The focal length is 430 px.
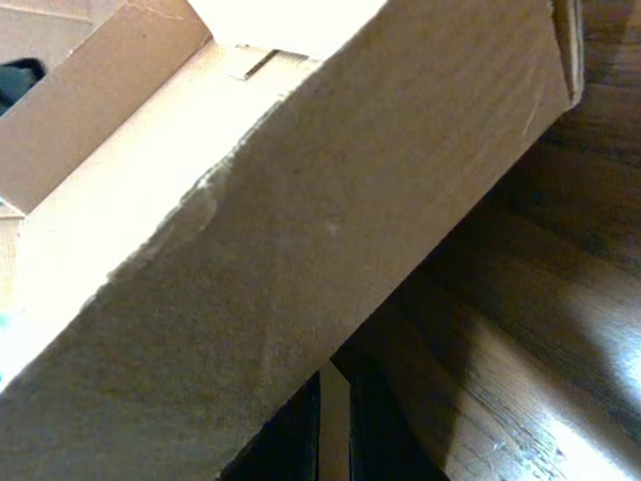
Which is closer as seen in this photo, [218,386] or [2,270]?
[218,386]

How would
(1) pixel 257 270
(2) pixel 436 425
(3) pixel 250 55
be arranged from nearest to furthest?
(1) pixel 257 270
(2) pixel 436 425
(3) pixel 250 55

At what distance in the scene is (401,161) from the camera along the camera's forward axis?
0.062m

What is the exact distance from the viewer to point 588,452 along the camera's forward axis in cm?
8.0

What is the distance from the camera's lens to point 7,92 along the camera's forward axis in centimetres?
22.4

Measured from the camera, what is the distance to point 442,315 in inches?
4.31

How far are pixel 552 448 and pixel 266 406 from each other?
0.060m

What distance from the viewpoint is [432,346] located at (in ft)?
0.374

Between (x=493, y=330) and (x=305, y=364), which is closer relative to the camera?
(x=305, y=364)

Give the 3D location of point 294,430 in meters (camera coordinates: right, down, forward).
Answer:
(-0.004, 0.028, 0.065)

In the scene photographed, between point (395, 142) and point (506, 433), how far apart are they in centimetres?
7.4

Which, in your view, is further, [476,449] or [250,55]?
[250,55]

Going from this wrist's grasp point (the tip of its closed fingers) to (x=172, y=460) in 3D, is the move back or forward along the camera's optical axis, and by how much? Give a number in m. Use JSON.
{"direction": "back", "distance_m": 0.030}

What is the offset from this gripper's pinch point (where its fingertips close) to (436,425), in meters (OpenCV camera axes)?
(0.031, 0.015, 0.020)

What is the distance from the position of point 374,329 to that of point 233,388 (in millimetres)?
77

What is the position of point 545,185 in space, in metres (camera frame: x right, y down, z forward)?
(0.043, -0.011, 0.083)

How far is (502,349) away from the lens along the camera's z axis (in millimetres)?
95

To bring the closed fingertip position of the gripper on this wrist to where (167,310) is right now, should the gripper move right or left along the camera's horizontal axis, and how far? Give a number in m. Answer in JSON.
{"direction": "left", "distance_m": 0.019}

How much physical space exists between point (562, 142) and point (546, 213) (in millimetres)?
13

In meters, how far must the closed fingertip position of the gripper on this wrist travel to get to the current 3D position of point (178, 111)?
0.133

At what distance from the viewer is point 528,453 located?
0.092 m

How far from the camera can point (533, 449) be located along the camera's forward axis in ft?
0.297

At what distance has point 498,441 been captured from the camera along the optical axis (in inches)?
3.86

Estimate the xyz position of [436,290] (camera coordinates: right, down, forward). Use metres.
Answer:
(0.029, 0.013, 0.110)

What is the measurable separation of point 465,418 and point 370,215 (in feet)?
0.227

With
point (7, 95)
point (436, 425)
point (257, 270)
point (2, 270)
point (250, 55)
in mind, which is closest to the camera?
point (257, 270)

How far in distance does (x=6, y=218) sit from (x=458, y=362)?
3.303ft
